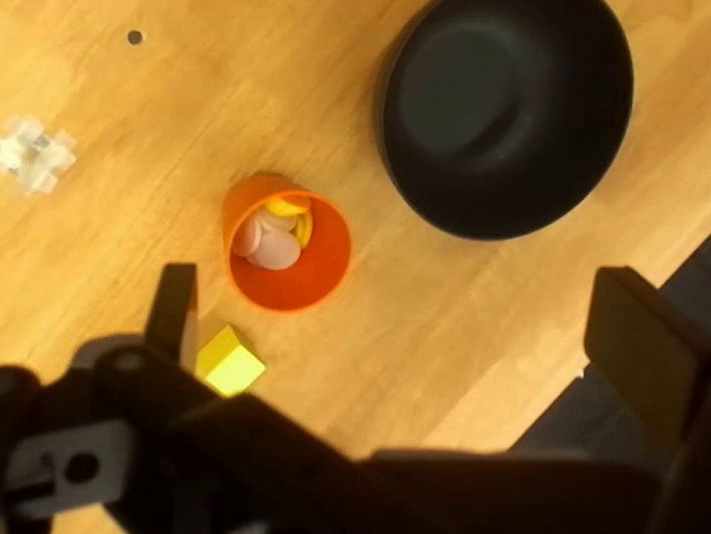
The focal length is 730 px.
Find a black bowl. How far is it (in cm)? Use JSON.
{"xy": [509, 111], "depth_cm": 51.9}
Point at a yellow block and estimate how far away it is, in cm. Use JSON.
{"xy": [230, 362], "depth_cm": 51.0}
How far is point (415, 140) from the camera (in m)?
0.513
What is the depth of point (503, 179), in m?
0.519
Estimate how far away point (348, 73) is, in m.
0.493
